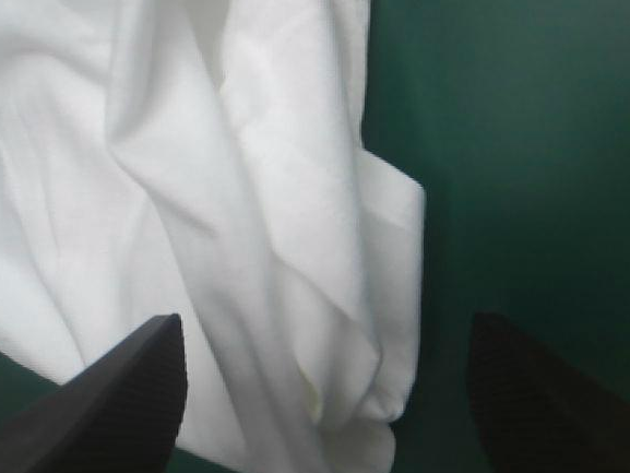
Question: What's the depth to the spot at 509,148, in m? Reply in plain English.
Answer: The spot at 509,148 is at a depth of 0.133 m.

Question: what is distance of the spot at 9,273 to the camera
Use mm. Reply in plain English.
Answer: In this image, the depth of the spot at 9,273 is roughly 236 mm.

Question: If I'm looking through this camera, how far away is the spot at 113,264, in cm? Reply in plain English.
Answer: The spot at 113,264 is at a depth of 19.7 cm.

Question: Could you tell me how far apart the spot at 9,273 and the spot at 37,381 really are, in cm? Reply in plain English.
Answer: The 3D distance between the spot at 9,273 and the spot at 37,381 comes to 5.7 cm.

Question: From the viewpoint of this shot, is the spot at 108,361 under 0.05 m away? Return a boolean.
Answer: False

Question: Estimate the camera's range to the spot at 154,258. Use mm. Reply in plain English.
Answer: The spot at 154,258 is at a depth of 189 mm.

